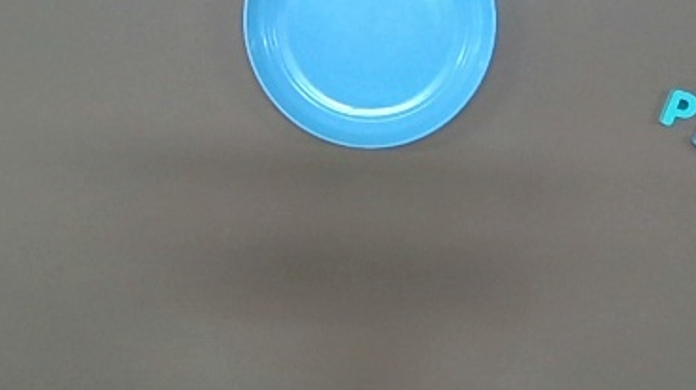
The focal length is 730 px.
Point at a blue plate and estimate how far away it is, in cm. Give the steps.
Position in the image: (368, 0)
Endpoints: (244, 21), (495, 21)
Size in pixels = 495 - 244 = 251 px
Physical size ≈ 19.6 cm
Distance from the camera = focal length · physical size / size in pixels = 730 · 19.6 / 251 = 57.0 cm
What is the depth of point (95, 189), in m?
0.620
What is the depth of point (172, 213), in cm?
62.5
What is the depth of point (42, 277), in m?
0.637
